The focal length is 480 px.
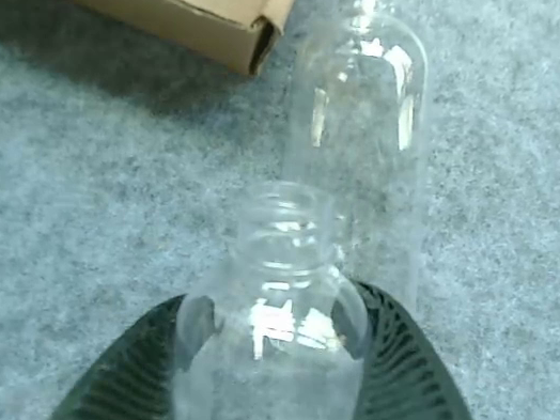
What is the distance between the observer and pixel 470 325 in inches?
6.49

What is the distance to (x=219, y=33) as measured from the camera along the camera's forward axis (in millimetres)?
125

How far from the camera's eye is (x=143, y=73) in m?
0.150

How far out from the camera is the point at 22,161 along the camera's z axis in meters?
0.147

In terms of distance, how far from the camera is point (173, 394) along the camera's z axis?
9.3cm

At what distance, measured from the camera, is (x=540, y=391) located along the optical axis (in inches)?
6.64

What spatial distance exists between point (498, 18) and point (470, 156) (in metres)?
0.048

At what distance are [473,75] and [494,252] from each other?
6.1cm

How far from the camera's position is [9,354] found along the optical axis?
0.488 ft

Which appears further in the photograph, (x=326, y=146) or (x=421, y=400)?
(x=326, y=146)

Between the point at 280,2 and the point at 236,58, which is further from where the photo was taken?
the point at 236,58

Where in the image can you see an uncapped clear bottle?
[269, 369]

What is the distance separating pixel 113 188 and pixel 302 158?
0.197 feet

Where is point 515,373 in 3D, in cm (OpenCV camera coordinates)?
(8.3, 5.7, 16.8)

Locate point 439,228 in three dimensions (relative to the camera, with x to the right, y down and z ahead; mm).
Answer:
(54, 6, 163)

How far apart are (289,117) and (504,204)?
0.264 ft

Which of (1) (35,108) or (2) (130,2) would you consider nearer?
(2) (130,2)

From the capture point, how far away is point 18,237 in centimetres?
14.8
